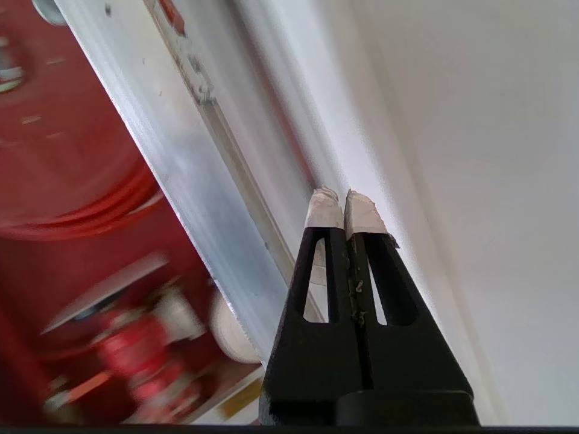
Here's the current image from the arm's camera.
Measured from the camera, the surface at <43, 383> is 656 mm away.
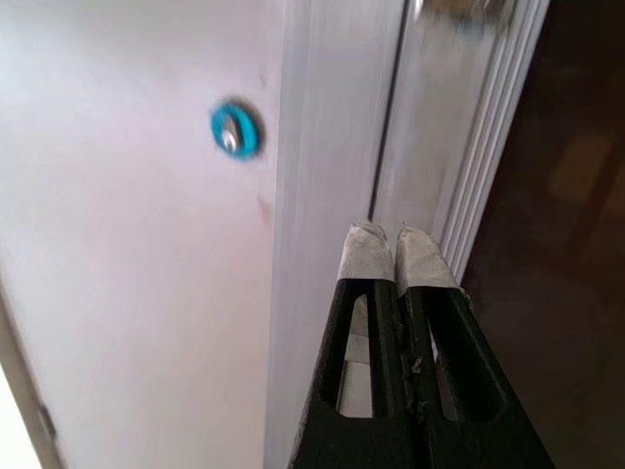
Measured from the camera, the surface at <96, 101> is 562 mm away.
